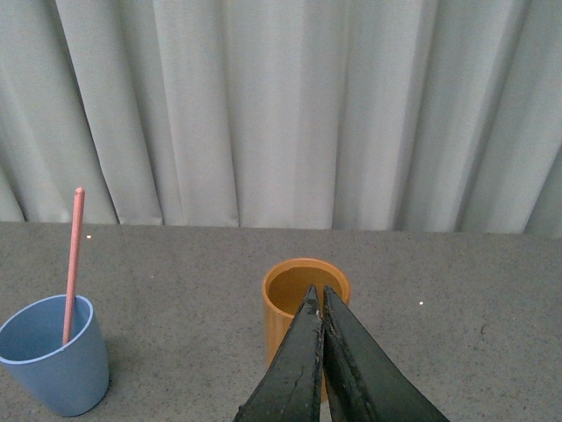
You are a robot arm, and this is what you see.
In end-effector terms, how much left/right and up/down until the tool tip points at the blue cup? Left: 19.8 cm; down: 20.9 cm
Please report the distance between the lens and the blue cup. 30.7 cm
